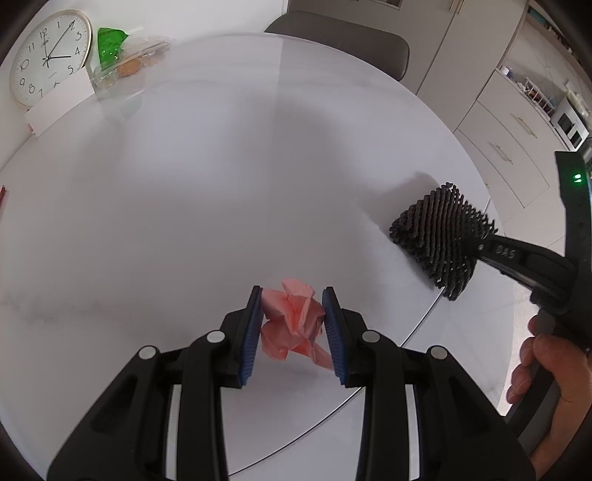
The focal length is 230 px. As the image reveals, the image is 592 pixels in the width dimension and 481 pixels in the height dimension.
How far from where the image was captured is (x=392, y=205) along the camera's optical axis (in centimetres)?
21.9

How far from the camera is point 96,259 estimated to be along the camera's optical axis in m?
0.156

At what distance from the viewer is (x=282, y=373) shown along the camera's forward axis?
144 mm

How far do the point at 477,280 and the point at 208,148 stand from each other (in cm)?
33.9

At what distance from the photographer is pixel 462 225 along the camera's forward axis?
0.649 ft

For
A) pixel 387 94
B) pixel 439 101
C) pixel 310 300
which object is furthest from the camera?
pixel 439 101

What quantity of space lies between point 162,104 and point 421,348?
441mm

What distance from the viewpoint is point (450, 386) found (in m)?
0.049

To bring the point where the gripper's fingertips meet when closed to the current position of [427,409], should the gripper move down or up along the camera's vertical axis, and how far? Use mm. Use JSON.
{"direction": "down", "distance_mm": 18}

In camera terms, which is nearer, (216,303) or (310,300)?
(310,300)

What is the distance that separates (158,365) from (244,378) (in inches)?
1.21

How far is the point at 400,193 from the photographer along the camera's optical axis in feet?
0.752

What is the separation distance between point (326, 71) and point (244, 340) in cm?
46.3

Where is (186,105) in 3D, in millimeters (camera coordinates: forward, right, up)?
(257, -150, 194)

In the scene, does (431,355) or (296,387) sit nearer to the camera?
(431,355)

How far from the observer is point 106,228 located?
0.558 feet

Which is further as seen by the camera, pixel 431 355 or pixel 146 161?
pixel 146 161

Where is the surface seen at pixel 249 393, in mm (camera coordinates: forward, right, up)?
(135, -30, -108)

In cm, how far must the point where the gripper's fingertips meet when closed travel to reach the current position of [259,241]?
7.0

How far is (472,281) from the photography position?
0.195 meters

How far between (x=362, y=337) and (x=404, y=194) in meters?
0.203

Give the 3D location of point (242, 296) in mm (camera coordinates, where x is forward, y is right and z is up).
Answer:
(164, -38, -41)

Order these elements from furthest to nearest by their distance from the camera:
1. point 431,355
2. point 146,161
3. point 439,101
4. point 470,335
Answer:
1. point 439,101
2. point 146,161
3. point 470,335
4. point 431,355

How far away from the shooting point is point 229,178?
20.8 centimetres

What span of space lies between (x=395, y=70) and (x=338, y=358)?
2.358 ft

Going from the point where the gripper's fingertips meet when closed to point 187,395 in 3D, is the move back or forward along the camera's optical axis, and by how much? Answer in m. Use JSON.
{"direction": "back", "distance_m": 0.082}

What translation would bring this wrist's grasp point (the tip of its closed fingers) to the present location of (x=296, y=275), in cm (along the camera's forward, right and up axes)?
(4.6, 0.3, 0.9)
